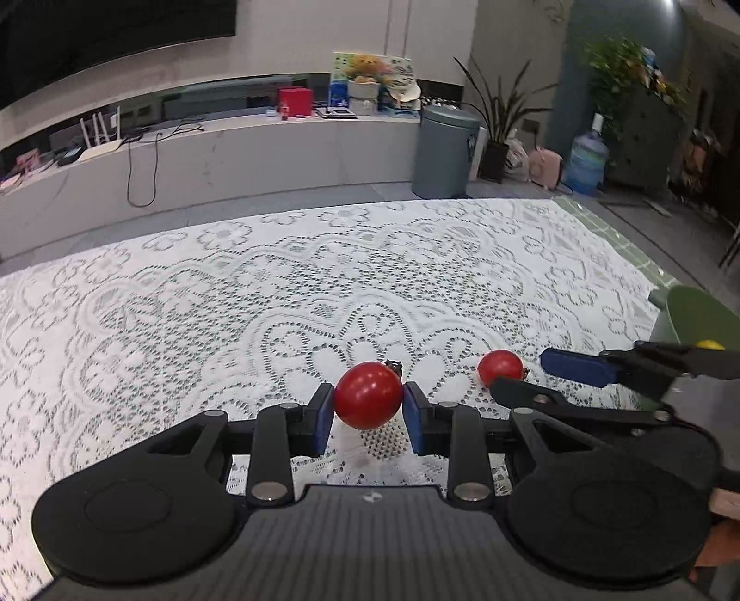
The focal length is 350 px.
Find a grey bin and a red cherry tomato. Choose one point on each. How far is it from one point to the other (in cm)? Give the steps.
Grey bin: at (445, 147), depth ≈ 128.9 cm
Red cherry tomato: at (368, 395), depth ≈ 14.6 cm
Gap across the image ≈ 76.9 cm
Depth gap = 128.9 - 14.6 = 114.3 cm
Distance = √(gap across the image² + depth gap²) = √(76.9² + 114.3²) = 137.8 cm
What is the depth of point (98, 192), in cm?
101.4
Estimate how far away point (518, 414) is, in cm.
9.8
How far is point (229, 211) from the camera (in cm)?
125.8
